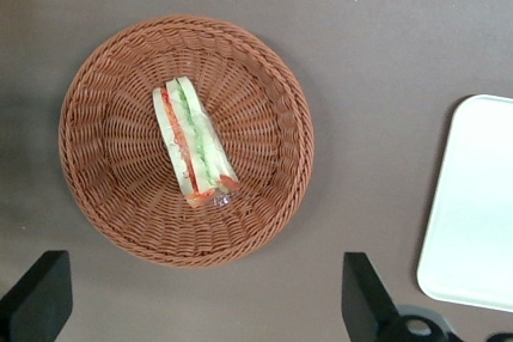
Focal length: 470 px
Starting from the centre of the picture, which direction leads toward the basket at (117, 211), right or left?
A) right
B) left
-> B)
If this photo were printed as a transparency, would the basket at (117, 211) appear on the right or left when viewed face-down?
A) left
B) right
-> B)
